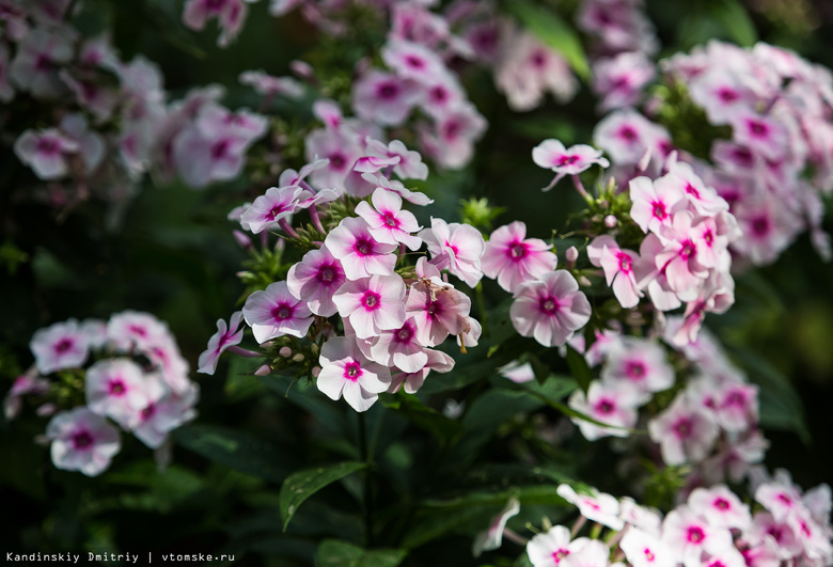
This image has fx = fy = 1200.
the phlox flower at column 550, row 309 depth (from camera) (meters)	0.433
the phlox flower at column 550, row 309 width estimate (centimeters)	2.8
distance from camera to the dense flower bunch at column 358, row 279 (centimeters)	40.4
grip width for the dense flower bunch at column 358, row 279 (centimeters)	8.9
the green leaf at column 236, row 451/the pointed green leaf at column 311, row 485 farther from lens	green leaf
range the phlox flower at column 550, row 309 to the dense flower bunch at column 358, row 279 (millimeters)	75
